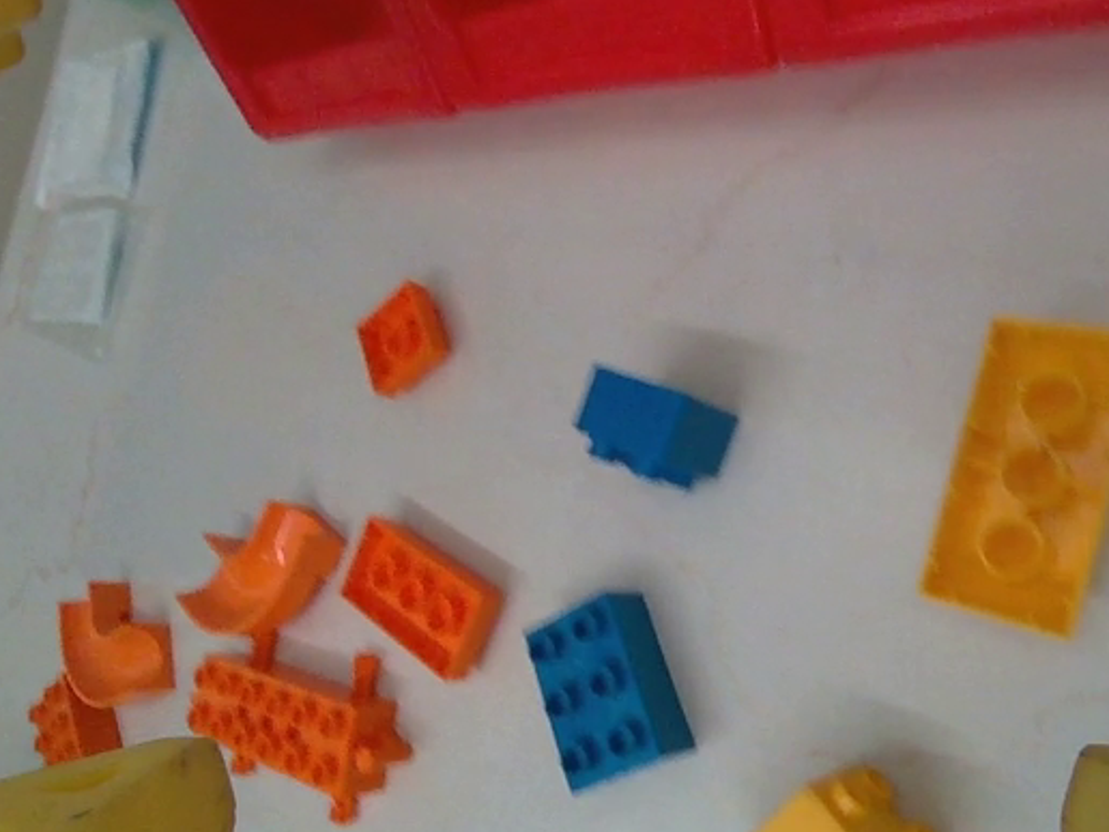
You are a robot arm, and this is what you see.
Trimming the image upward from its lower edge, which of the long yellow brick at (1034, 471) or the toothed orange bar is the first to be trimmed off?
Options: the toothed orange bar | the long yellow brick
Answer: the toothed orange bar
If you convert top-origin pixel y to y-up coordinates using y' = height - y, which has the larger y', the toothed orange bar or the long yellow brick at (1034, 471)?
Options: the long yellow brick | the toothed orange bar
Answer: the long yellow brick
